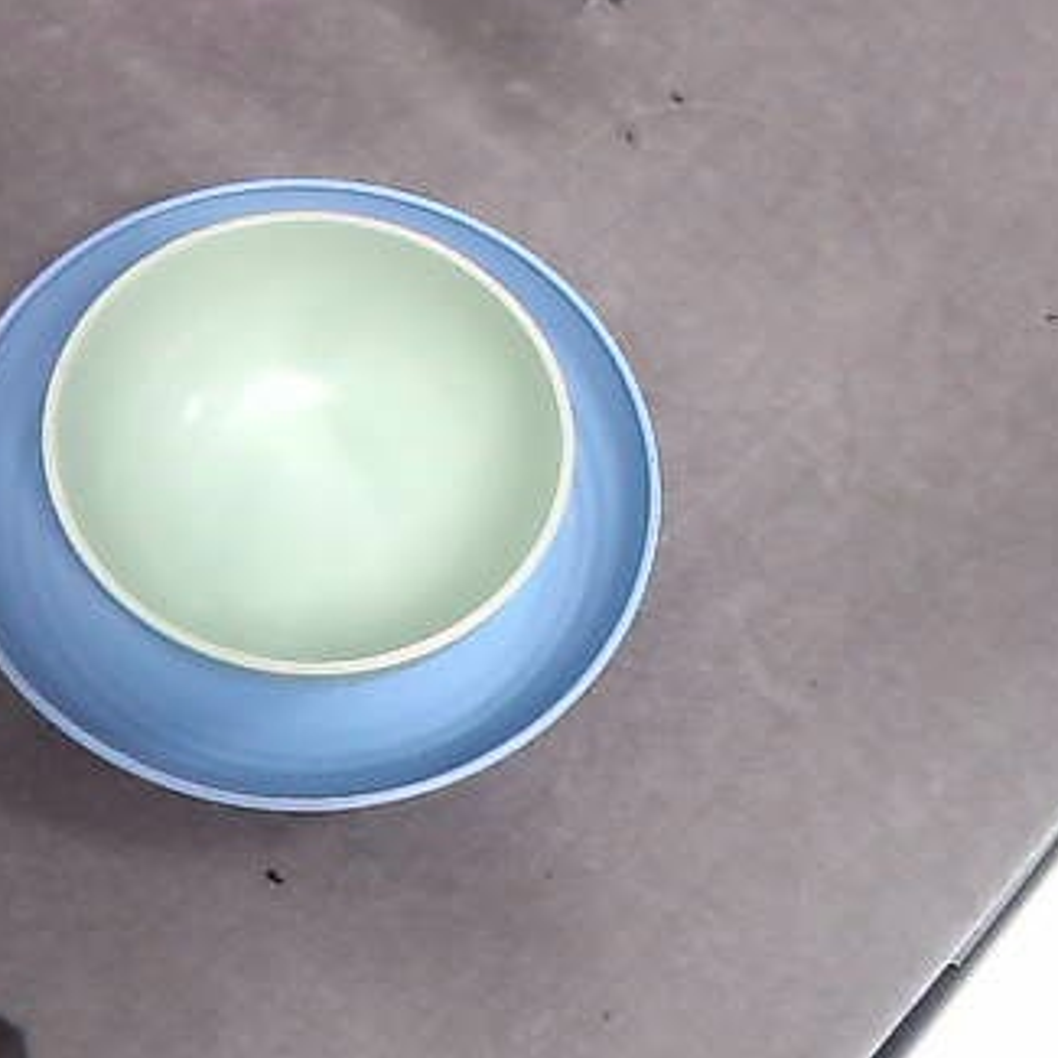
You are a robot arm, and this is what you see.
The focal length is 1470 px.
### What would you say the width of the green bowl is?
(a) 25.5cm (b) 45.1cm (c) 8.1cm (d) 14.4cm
(d) 14.4cm

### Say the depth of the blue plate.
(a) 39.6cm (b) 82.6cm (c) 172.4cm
(a) 39.6cm

